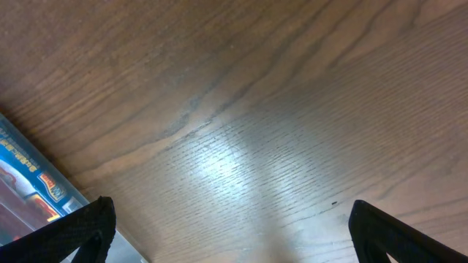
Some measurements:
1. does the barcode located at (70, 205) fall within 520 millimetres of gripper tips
yep
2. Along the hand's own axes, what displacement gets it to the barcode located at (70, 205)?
left by 176 millimetres, then down by 110 millimetres, then forward by 126 millimetres
